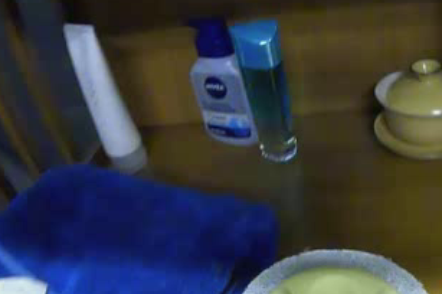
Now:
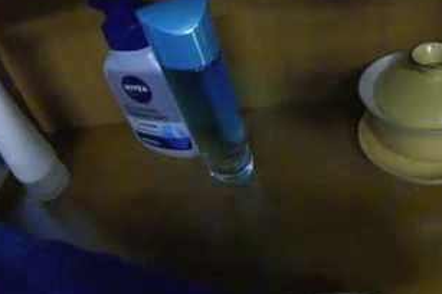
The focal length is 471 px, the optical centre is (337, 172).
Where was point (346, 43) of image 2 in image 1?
[369, 65]
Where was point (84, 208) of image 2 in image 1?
[161, 178]
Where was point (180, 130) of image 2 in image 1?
[245, 121]
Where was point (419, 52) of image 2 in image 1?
[417, 66]
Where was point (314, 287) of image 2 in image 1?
[340, 225]
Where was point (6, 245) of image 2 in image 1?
[117, 180]
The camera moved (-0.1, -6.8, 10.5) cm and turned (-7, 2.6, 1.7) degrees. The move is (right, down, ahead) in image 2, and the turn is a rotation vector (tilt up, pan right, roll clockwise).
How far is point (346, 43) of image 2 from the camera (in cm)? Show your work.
In image 1: (369, 65)
Lens distortion: too large to triangulate
Depth by eye: about 31.6 cm
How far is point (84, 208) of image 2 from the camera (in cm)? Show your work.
In image 1: (161, 178)
Lens distortion: too large to triangulate
Depth by eye: about 30.3 cm
